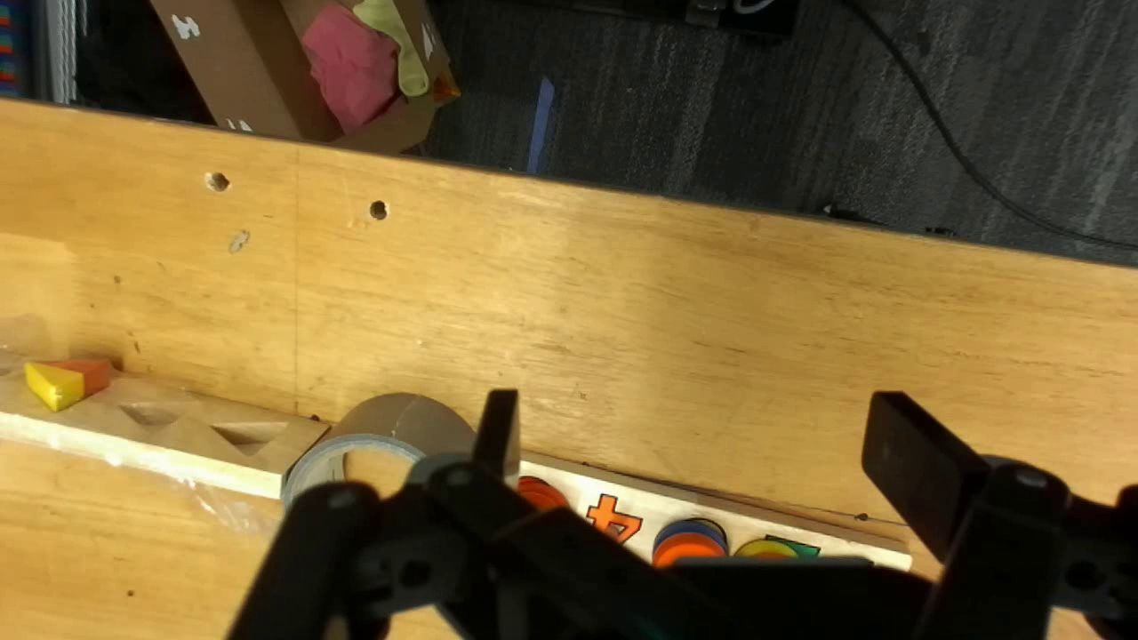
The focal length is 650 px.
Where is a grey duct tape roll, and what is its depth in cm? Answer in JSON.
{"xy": [404, 425], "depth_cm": 30.8}
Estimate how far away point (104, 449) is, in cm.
30.0
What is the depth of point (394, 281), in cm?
32.3
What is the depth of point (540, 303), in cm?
31.9
